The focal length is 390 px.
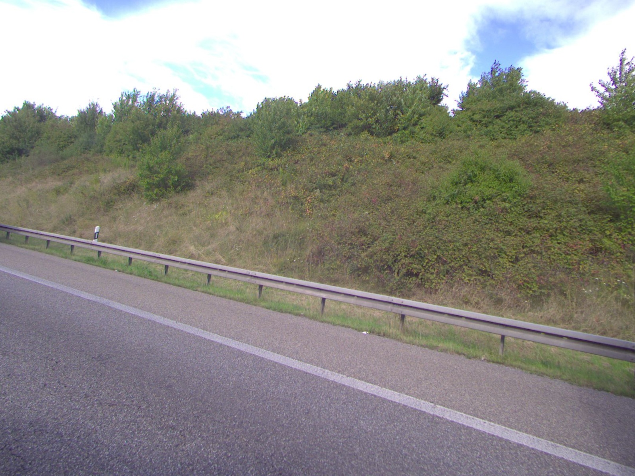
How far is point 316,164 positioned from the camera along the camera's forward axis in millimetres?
22474

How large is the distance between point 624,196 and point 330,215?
34.7ft

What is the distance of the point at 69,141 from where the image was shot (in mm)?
46770

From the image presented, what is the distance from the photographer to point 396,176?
61.4 feet

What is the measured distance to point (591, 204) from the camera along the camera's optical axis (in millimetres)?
13352

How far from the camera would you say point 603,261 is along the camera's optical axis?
36.2 feet

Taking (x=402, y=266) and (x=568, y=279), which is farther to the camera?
(x=402, y=266)

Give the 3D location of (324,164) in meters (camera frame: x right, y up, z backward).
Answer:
(0.39, 3.62, -20.26)

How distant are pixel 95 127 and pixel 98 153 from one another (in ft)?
13.2

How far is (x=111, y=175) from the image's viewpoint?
105ft

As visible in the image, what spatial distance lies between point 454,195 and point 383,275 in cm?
403

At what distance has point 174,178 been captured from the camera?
24.4 meters

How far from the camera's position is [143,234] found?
789 inches

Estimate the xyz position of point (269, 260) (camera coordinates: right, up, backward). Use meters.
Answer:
(-1.85, -0.85, -15.13)

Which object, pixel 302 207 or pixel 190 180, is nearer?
pixel 302 207

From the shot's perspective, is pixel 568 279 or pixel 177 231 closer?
pixel 568 279

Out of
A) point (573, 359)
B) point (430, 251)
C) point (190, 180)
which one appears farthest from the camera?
point (190, 180)

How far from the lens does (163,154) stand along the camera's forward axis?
2444 cm

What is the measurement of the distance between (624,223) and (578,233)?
1381 mm

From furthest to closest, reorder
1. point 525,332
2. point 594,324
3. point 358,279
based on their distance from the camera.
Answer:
point 358,279 > point 594,324 > point 525,332

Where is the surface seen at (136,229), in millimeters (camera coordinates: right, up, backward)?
(-9684, 442, -21035)

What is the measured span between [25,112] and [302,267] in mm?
58179

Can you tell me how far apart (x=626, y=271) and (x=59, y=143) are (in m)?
54.0
